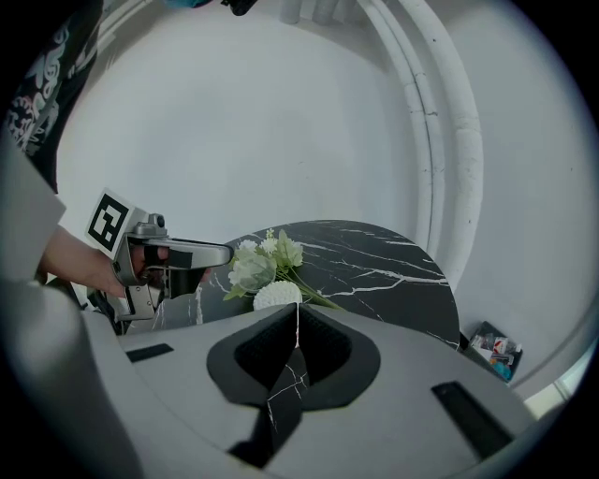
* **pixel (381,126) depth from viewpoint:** 573 mm.
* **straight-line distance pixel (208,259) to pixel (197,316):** 171 mm.
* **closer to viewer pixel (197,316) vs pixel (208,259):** Pixel (208,259).
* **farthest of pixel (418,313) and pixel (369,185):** Pixel (369,185).
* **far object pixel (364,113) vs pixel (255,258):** Pixel (364,113).
